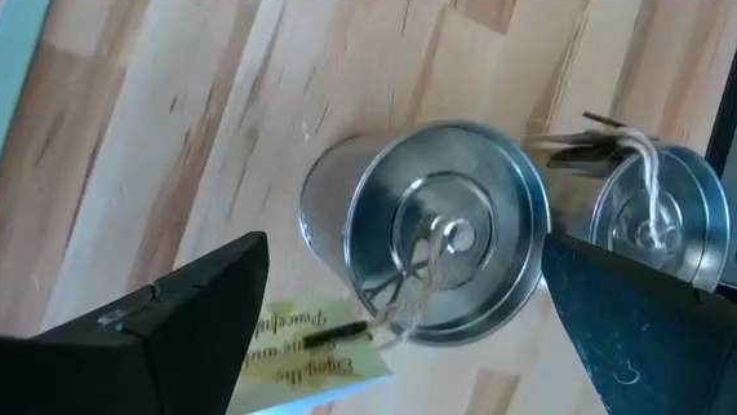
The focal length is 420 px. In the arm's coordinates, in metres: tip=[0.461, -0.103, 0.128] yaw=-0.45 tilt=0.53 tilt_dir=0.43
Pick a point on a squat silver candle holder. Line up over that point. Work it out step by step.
Squat silver candle holder: pixel (427, 243)
Going straight down, the gripper lands at: (372, 249)
Offset right in the image ~ 0.020 m
Offset up in the image ~ 0.001 m
Image right, in the arm's axes = (cos(yaw), sin(yaw)) = (cos(-0.45), sin(-0.45)) = (0.900, -0.435)
Image up, in the arm's axes = (-sin(yaw), cos(yaw)) = (0.435, 0.900)
Move = offset right * image right + offset up * image up = 0.020 * (0.900, -0.435) + 0.001 * (0.435, 0.900) = (0.018, -0.008) m
Target = tip + move = (0.461, -0.103) + (0.018, -0.008) = (0.479, -0.111) m
Length of the move = sqrt(0.018**2 + (-0.008)**2) = 0.01970 m
Lined up before the move (within 0.02 m)? 0.01970 < 0.02, so yes
